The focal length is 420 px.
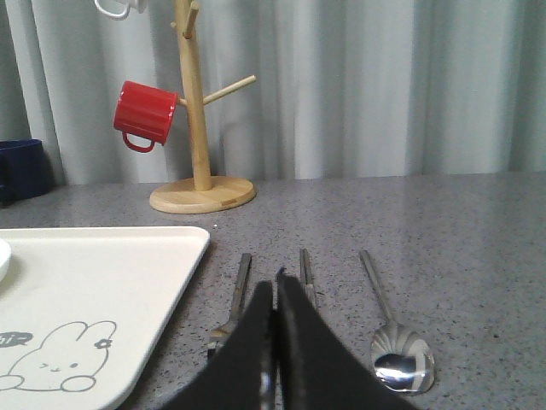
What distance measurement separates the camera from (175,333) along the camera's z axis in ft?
0.985

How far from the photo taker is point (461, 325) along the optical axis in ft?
0.971

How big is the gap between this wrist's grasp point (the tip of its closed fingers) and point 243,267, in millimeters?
277

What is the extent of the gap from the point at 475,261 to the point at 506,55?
14.59 inches

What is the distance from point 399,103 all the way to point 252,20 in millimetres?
253

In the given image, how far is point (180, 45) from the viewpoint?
21.14 inches

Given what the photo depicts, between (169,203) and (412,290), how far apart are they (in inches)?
13.17

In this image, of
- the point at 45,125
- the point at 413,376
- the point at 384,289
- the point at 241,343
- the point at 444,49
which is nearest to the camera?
the point at 241,343

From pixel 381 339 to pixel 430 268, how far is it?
124 mm

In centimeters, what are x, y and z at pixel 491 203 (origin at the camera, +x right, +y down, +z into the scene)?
(27.9, 1.1, 53.3)

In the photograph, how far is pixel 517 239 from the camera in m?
0.426

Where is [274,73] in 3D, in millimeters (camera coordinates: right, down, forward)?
(6, -187, 649)

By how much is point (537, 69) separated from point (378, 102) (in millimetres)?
229

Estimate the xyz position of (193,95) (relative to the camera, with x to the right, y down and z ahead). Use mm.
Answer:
(-102, -132, 556)

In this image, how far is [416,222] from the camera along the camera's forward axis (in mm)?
483

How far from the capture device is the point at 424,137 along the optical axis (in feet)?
2.191

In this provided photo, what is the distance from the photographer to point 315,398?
0.206ft

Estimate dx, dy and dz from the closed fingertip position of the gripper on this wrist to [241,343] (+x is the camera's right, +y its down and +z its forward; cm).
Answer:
(-0.8, -0.3, -3.5)

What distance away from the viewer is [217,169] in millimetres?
698

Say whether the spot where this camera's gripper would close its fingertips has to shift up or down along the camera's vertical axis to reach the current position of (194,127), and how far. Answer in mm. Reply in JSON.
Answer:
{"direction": "up", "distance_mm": 123}

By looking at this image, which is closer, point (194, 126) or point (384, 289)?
point (384, 289)

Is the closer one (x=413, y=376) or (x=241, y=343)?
(x=241, y=343)

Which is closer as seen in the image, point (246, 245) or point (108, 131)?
point (246, 245)

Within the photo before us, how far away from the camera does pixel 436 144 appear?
2.190 ft

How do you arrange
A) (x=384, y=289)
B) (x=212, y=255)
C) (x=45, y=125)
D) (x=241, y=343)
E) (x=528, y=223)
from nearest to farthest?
(x=241, y=343) < (x=384, y=289) < (x=212, y=255) < (x=528, y=223) < (x=45, y=125)

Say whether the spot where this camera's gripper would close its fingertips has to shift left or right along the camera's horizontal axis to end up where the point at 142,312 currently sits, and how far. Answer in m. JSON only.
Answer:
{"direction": "left", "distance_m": 0.102}

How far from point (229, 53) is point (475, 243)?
0.424 meters
